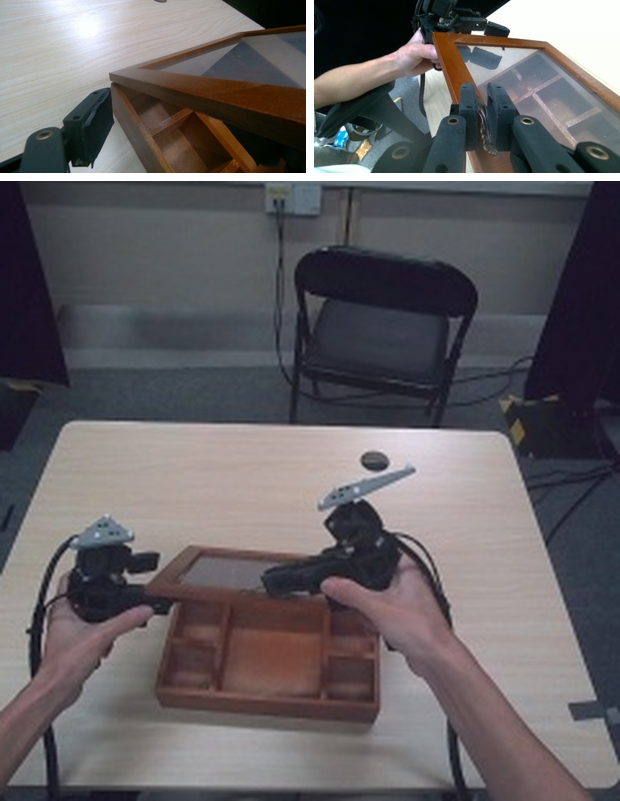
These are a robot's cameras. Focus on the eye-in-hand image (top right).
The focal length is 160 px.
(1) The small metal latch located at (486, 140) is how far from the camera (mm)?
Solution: 93 mm
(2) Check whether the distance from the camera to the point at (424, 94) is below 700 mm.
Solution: yep
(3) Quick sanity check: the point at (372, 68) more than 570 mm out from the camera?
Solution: nope
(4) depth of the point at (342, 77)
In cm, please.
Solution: 35.0 cm
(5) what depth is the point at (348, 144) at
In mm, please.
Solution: 1756 mm
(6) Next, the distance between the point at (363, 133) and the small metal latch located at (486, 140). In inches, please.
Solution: 71.5 in
